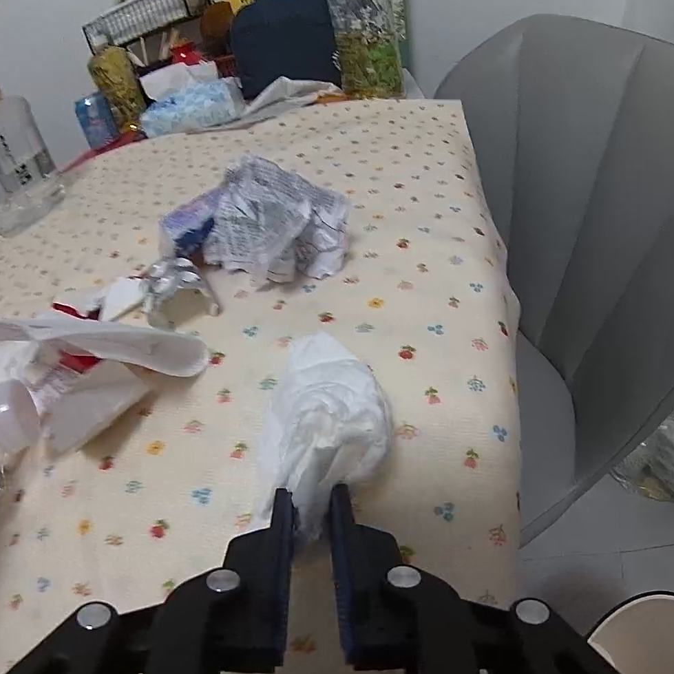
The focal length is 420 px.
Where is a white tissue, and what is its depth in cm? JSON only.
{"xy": [327, 418], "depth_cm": 14.1}
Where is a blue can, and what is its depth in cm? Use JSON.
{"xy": [93, 114], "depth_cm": 56.7}
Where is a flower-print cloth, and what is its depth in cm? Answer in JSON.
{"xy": [117, 521], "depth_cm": 15.3}
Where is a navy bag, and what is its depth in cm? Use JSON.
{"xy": [281, 34], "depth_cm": 45.7}
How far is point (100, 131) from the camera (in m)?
0.597
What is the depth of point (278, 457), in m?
0.147
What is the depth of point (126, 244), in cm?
30.3
